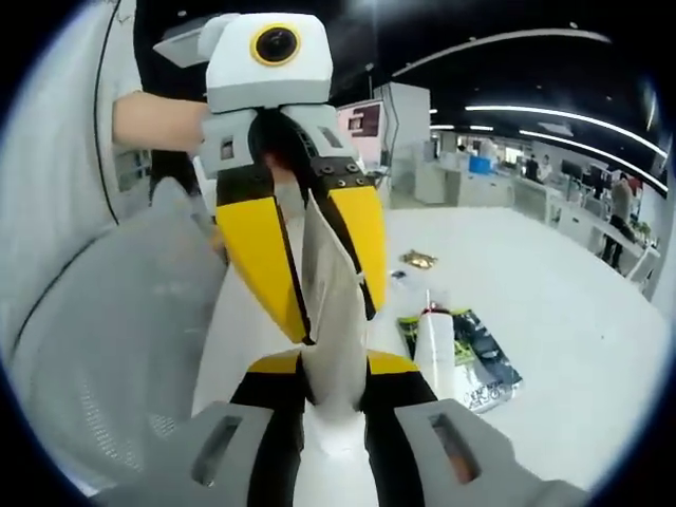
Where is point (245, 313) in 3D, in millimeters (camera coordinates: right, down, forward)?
(-128, 85, 294)

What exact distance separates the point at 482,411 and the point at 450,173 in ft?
12.405

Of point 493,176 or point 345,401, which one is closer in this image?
point 345,401

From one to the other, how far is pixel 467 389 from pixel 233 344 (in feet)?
0.889

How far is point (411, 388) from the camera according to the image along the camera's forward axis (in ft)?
0.229

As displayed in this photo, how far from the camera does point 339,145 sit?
11.0 cm

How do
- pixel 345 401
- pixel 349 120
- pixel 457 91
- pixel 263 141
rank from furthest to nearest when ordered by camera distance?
1. pixel 457 91
2. pixel 349 120
3. pixel 263 141
4. pixel 345 401

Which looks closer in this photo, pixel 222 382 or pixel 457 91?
pixel 222 382

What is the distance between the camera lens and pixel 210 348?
0.230 meters

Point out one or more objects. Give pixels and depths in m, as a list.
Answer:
- dark cap (435, 311): 0.228 m
- dark printed flat packet (484, 359): 0.194 m
- pale grey-white flat soft tube (333, 280): 0.077 m

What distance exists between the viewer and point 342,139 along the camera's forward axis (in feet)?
0.370

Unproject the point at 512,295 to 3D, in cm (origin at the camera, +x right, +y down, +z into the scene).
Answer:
(31.4, 7.3, 29.8)

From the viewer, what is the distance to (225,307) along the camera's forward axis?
30.1cm

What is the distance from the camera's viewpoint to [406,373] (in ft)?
0.264

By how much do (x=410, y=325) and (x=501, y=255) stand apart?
359 mm

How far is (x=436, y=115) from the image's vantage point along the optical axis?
14.425 ft

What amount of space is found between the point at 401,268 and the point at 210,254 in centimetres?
36.5

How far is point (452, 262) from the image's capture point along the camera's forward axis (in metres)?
0.412
